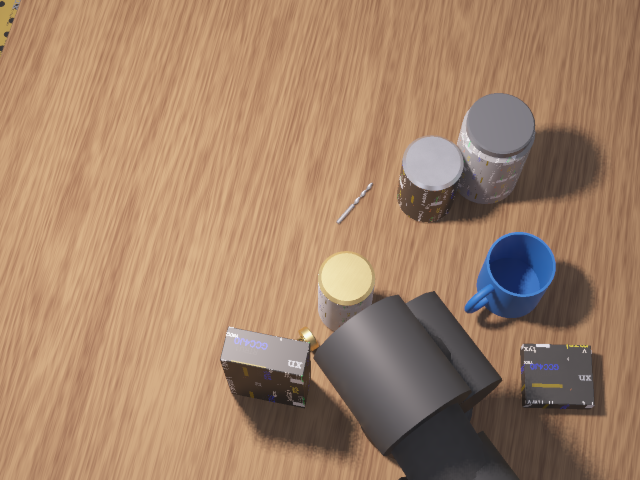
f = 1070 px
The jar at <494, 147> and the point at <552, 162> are 0.6 ft apart.
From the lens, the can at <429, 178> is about 4.2 ft away.
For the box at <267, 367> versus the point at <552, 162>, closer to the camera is the box at <267, 367>.
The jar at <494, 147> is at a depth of 4.1 ft.
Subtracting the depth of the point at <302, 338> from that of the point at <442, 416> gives -1.0 ft.
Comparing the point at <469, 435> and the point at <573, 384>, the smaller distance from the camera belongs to the point at <469, 435>.
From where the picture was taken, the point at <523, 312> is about 4.3 ft away.
